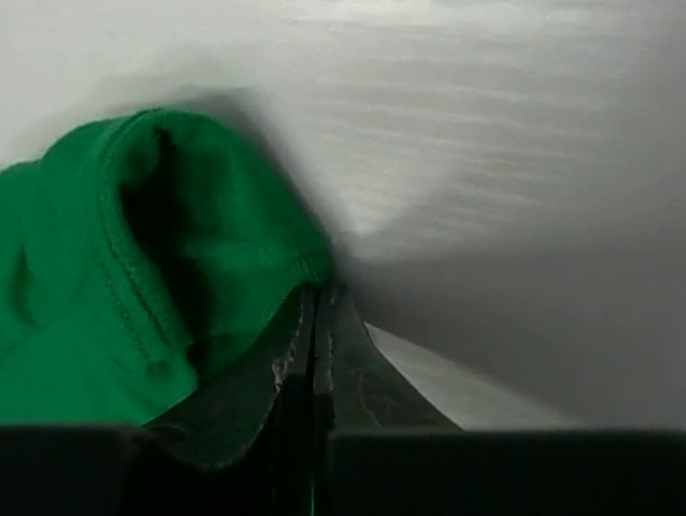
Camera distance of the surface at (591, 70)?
It's about 10.4 centimeters away.
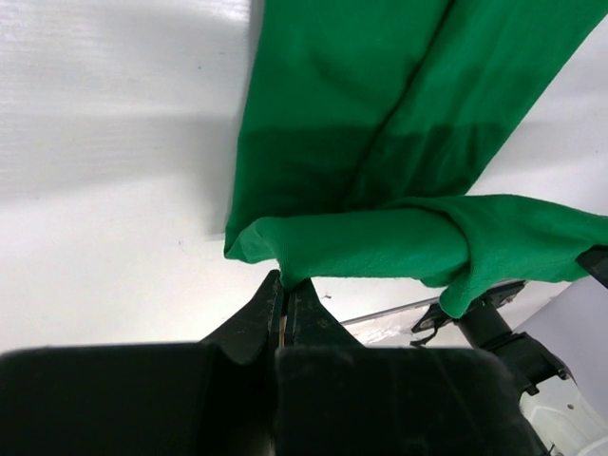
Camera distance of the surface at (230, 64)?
It's about 16.2 centimeters away.
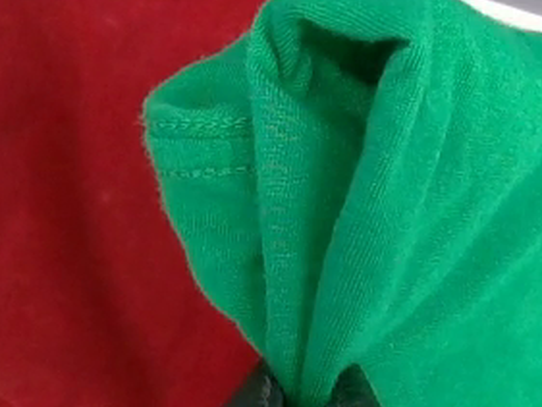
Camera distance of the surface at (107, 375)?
It's about 26.0 centimeters away.
